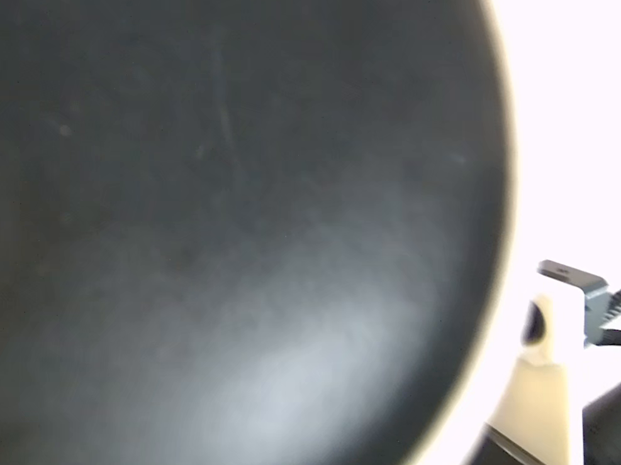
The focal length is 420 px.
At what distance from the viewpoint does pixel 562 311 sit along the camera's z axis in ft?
0.638

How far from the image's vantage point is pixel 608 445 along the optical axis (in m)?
0.243

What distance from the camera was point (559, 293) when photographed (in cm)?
19.5

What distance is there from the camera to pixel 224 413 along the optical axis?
5.9 centimetres

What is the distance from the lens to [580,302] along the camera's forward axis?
0.644 ft
